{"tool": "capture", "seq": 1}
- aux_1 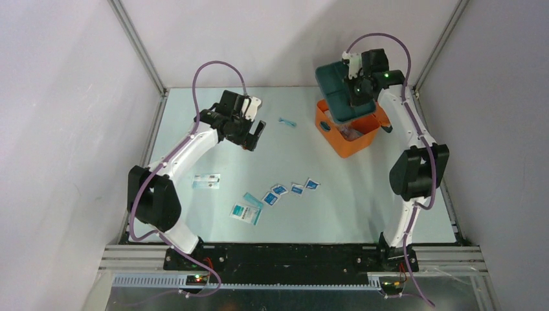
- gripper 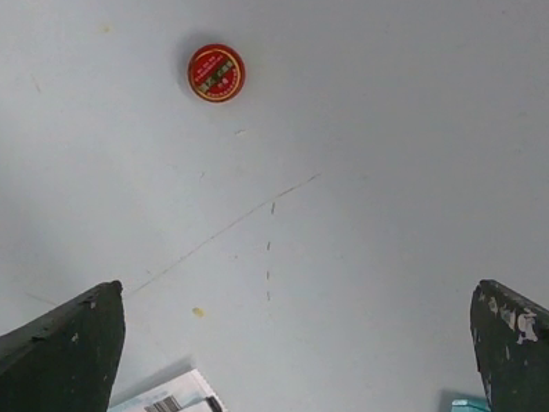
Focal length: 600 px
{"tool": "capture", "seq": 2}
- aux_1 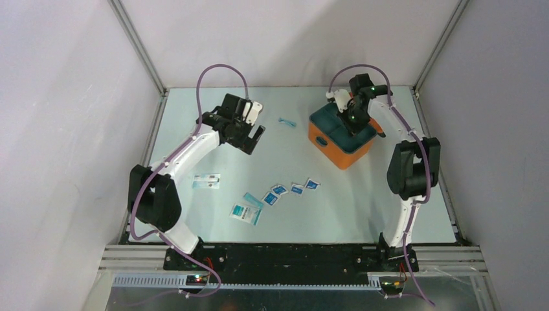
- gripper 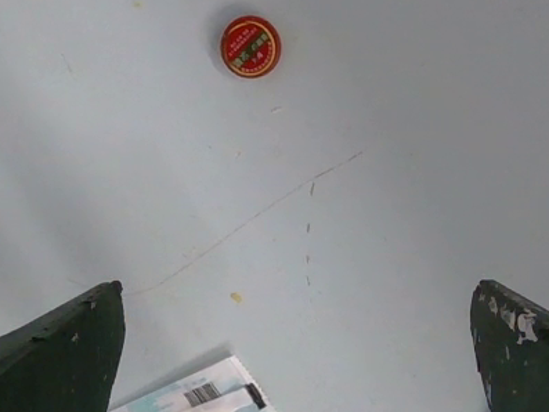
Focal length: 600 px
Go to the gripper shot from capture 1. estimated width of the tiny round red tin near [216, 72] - 0.03 metres
